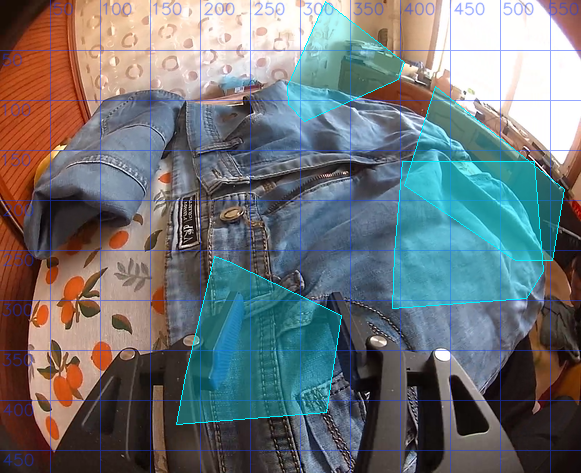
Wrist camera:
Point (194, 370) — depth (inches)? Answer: 2.5 inches
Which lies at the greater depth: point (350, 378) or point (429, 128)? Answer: point (429, 128)
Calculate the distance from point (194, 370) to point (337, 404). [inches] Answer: 2.9 inches
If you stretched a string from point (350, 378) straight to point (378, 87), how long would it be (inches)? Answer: 79.1 inches
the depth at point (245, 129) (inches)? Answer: 8.6 inches
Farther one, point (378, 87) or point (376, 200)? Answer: point (378, 87)
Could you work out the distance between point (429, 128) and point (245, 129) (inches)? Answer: 13.1 inches
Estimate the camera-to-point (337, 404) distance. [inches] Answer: 3.5 inches
